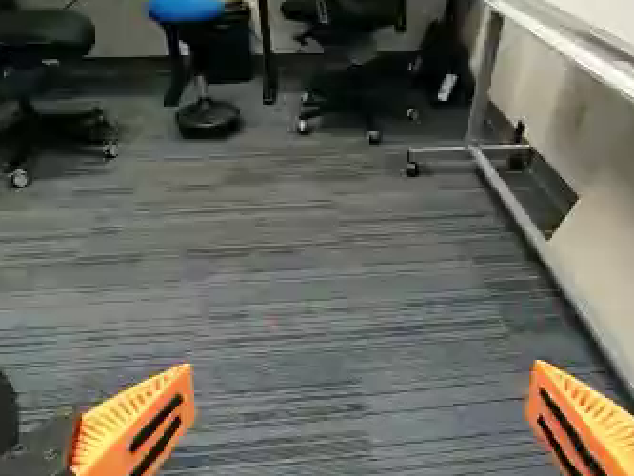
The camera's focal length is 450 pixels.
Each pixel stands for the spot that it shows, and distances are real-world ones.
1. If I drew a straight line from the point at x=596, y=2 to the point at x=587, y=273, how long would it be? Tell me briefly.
About 0.72 metres, straight-line.
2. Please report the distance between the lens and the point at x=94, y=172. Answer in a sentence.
The point at x=94, y=172 sits about 2.08 metres away.
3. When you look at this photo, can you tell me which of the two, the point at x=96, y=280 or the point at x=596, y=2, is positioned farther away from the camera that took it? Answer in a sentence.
That would be the point at x=96, y=280.
